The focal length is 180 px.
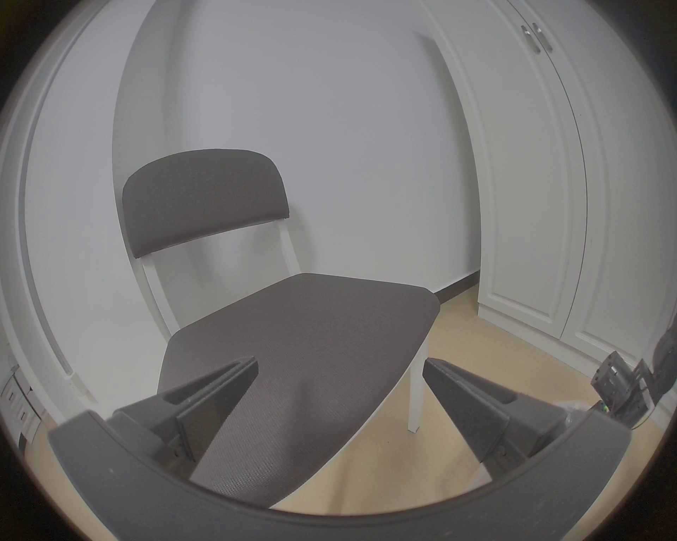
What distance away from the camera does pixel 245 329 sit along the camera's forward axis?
0.824 ft

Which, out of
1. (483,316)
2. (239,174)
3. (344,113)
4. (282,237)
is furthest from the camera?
(483,316)

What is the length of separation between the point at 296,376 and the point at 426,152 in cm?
93.7

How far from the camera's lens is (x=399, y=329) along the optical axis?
199 millimetres

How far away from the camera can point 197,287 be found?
53.1 centimetres

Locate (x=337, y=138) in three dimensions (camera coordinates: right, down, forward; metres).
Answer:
(-0.003, -0.480, 0.570)

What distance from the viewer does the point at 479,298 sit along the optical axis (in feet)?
2.304

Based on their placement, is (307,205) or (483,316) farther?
(483,316)

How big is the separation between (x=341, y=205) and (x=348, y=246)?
150 mm

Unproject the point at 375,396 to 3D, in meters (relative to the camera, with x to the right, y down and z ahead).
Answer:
(0.031, 0.106, 0.133)

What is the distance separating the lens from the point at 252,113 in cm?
45.9

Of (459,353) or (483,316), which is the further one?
(483,316)

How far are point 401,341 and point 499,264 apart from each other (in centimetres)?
69.4

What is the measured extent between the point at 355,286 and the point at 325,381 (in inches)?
7.73

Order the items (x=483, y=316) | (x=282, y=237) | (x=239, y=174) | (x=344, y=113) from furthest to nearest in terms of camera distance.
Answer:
(x=483, y=316) > (x=344, y=113) > (x=282, y=237) > (x=239, y=174)

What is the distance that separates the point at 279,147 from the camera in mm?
523

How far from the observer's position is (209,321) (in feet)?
0.981

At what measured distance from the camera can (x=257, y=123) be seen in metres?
0.476

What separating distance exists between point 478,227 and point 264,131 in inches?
45.84

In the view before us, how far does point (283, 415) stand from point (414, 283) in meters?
0.808

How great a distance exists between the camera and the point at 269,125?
0.490m

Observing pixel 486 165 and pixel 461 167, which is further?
pixel 461 167

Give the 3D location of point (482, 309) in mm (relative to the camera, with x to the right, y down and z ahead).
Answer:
(676, 178, 708)
